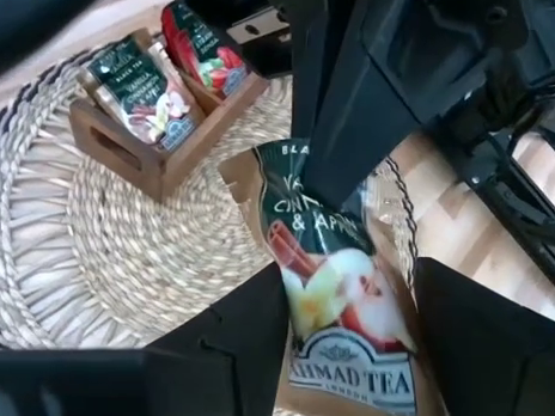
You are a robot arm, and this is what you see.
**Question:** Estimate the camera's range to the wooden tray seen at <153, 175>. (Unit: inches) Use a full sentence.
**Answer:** The wooden tray seen at <153, 175> sits 11.5 inches from the camera.

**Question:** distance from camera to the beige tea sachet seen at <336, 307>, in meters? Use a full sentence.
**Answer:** Relative to the camera, the beige tea sachet seen at <336, 307> sits at a depth of 0.086 meters.

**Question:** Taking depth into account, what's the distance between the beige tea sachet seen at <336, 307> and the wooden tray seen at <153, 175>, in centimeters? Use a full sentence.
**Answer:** The 3D distance between the beige tea sachet seen at <336, 307> and the wooden tray seen at <153, 175> comes to 23.4 centimeters.

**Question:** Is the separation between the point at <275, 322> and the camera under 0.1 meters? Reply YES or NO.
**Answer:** YES.

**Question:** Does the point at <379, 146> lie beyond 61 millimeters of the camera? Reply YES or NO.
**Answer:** YES.

